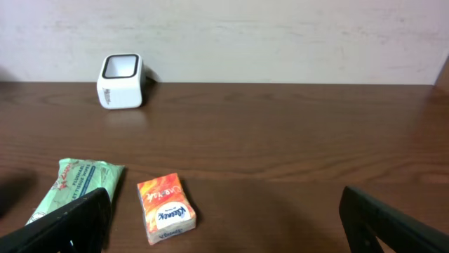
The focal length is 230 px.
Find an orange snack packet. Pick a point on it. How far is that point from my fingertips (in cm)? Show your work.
Where the fingertips would meet: at (221, 209), depth ~ 9.5 cm
Orange snack packet: at (169, 213), depth ~ 24.2 cm
Forward = object depth - fingertip depth = 24.2 - 9.5 = 14.7 cm
Right of the fingertips ~ -5.6 cm
Down from the fingertips ~ 5.8 cm
Distance = sqrt(forward**2 + right**2 + down**2) = sqrt(14.7**2 + (-5.6)**2 + 5.8**2) = 16.8 cm
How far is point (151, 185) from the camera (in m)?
0.27
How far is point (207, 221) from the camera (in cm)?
26.7
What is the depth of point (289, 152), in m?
0.37
